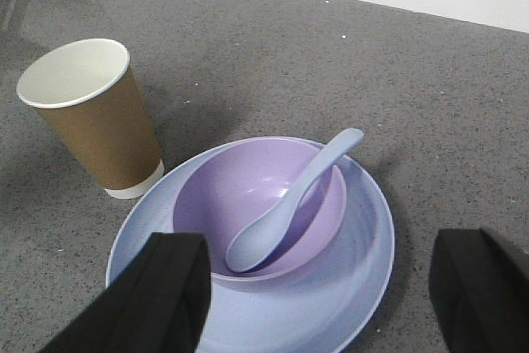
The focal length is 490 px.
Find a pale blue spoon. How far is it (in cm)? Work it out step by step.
Pixel: (289, 200)
Endpoints: (230, 268), (362, 134)
Size in the image = √((362 - 230)² + (268 - 134)²) = 188 px
Actual size ≈ 15.0 cm
Distance from the camera = focal length · actual size / size in the image = 490 · 15.0 / 188 = 39.1 cm
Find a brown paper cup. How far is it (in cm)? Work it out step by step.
Pixel: (90, 114)
Endpoints: (67, 147), (137, 82)
Size in the image = √((137 - 67)² + (147 - 82)²) = 96 px
Actual size ≈ 8.0 cm
Distance from the camera = focal length · actual size / size in the image = 490 · 8.0 / 96 = 40.8 cm
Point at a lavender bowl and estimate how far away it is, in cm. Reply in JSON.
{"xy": [215, 196], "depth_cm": 42.2}
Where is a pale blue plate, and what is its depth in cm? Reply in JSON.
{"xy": [348, 260], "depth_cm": 39.1}
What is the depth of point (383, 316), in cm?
36.6
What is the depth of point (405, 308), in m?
0.369
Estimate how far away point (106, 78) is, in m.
0.437
